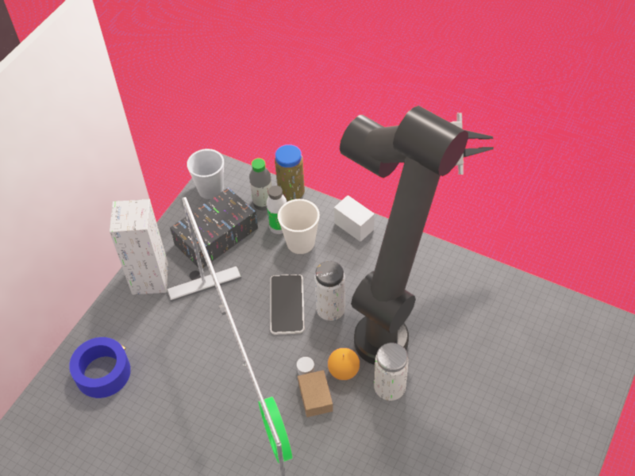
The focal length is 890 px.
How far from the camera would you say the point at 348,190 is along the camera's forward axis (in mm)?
3000

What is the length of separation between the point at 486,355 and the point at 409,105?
159.8 cm

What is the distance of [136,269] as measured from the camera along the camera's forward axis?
6.062 feet

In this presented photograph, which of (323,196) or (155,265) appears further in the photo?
(323,196)

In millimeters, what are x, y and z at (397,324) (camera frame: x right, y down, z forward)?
(152, 166, 1696)

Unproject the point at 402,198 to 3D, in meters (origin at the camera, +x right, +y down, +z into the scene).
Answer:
(0.145, -0.067, 1.522)

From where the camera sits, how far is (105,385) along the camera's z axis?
5.726ft

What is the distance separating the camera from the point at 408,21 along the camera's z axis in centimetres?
350.7

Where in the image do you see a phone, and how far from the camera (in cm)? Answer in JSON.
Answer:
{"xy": [286, 305], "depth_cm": 188.6}

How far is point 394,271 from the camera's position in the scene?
1.614m

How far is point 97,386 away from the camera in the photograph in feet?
5.706

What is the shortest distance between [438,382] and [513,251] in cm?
115.1

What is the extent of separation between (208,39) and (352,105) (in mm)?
676

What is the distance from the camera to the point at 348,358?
1.749 metres

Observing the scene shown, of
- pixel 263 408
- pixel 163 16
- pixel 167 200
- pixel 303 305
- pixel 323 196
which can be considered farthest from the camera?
pixel 163 16

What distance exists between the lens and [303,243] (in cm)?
193.6

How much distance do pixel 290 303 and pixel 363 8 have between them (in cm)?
199.9

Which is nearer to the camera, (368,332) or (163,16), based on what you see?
(368,332)
